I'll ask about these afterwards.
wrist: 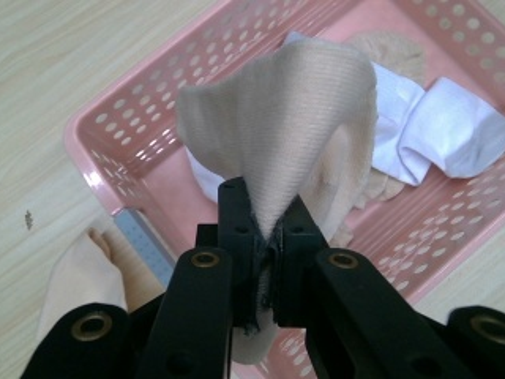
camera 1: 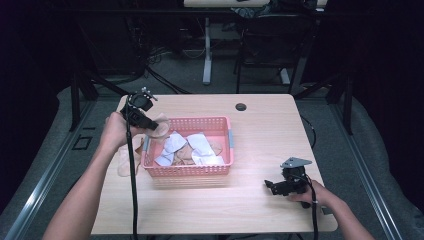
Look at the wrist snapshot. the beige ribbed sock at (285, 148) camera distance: 91 mm.
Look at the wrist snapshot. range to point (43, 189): 276 mm.
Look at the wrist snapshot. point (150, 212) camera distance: 235 mm.
